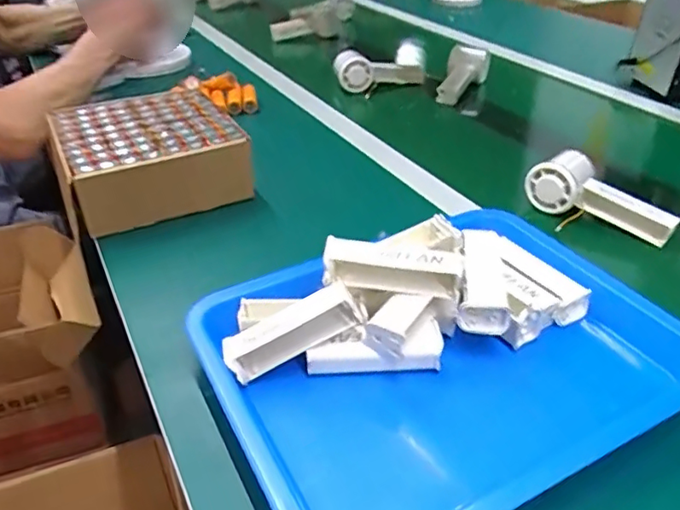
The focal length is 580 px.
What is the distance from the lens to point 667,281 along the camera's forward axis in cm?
69.9

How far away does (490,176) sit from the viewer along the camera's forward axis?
1216 millimetres

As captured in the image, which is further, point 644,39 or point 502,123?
point 502,123

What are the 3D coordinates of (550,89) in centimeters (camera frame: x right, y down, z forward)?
(41.2, -32.4, 112.5)

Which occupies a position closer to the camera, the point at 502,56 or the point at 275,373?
the point at 275,373

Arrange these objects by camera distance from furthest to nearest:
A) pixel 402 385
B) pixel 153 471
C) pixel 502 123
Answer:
pixel 502 123
pixel 153 471
pixel 402 385

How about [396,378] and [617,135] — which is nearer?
[396,378]

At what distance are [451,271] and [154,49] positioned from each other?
0.85 metres

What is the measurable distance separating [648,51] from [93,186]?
92.5cm

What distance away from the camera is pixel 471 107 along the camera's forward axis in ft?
3.54

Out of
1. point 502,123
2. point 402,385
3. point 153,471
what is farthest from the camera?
point 502,123

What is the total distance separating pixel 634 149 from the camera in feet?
3.47

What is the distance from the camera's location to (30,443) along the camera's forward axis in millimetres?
809

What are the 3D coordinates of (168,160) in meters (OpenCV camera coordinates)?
(-0.178, -0.098, 0.599)

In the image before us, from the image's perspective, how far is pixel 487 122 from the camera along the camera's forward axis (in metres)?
1.12

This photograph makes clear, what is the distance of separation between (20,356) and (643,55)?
1.07m

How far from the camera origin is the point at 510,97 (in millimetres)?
1105

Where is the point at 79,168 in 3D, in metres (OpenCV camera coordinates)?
(-0.276, -0.092, 0.610)

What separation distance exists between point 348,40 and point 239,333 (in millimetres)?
1246

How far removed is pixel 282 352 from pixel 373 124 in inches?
27.28

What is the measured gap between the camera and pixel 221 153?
2.053 feet

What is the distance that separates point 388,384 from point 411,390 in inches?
0.78

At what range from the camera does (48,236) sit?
828 mm
